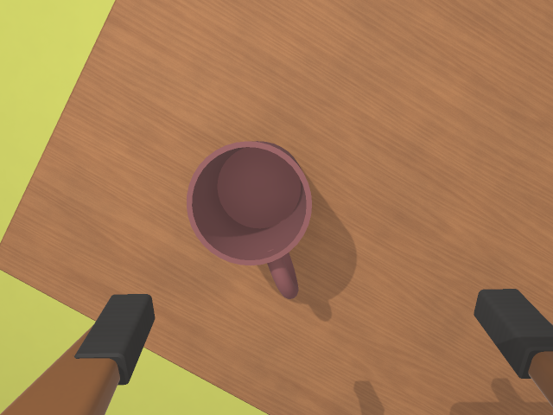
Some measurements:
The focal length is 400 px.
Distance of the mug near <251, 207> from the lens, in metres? 0.298
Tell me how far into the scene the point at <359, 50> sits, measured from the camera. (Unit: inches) 11.1
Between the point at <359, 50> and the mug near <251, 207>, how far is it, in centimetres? 13.7
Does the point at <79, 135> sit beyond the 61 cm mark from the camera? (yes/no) no
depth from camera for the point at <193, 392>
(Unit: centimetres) 109.7
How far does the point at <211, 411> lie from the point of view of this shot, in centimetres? 110.6
